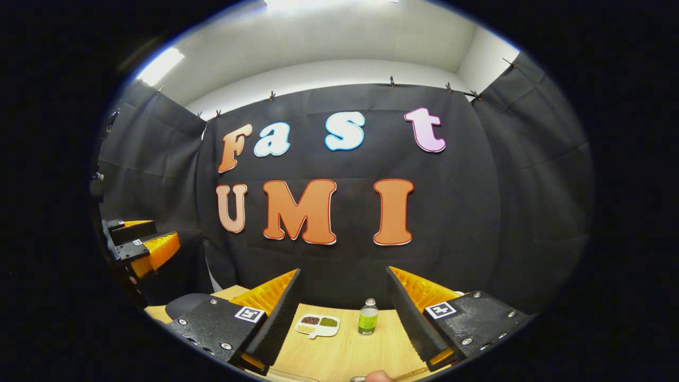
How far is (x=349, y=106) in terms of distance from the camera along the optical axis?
715mm

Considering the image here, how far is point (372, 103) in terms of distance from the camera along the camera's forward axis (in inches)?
28.23

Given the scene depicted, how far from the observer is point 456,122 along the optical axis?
0.645m

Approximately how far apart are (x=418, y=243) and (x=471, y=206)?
0.988 ft

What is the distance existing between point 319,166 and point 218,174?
2.074 ft

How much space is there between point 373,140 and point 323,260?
61.4 centimetres

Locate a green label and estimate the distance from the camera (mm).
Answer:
(365, 321), 365 mm

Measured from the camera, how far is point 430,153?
640mm

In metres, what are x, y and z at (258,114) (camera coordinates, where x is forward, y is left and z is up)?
(0.806, 0.482, 0.535)

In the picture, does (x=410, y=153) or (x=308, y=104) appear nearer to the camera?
(x=410, y=153)

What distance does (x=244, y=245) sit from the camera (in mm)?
740

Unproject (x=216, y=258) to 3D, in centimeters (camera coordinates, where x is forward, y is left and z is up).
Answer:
(76.9, 76.2, -44.6)

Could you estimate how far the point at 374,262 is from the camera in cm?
62.0

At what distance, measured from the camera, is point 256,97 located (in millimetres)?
882

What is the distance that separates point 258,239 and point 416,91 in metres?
1.221

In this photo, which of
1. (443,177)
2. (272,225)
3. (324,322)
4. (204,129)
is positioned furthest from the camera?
(204,129)

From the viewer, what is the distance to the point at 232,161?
794 millimetres

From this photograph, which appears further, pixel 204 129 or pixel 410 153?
pixel 204 129

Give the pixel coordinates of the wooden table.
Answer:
[345,353]
